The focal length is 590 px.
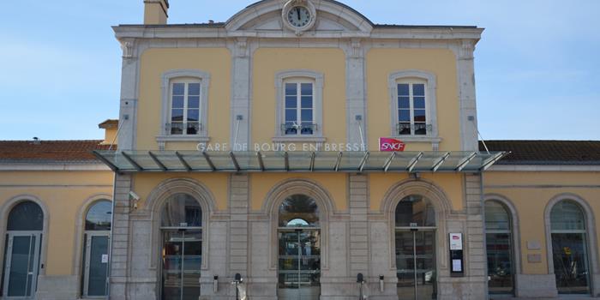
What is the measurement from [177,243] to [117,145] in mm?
3074

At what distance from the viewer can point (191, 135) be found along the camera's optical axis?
1592 centimetres

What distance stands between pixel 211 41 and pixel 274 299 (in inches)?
283

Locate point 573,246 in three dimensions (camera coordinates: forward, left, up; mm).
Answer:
(17938, -8299, -2922)

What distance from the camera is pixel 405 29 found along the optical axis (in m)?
16.4

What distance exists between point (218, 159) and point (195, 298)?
375 centimetres

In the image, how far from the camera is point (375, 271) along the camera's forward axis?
15383 millimetres

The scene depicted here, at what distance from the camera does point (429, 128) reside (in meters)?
16.1

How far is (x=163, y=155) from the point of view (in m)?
14.6

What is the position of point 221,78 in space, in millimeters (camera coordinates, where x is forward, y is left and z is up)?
(16250, 2153, 1965)

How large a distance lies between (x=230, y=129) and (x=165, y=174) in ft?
6.88

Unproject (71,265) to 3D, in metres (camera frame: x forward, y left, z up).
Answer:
(17.19, 6.63, -3.35)

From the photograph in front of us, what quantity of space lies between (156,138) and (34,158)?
4.73 meters

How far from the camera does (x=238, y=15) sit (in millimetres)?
16297

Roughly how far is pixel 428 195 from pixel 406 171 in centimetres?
94

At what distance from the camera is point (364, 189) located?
15.8 m

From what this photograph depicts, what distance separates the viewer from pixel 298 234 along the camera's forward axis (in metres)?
15.9

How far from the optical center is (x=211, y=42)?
53.9ft
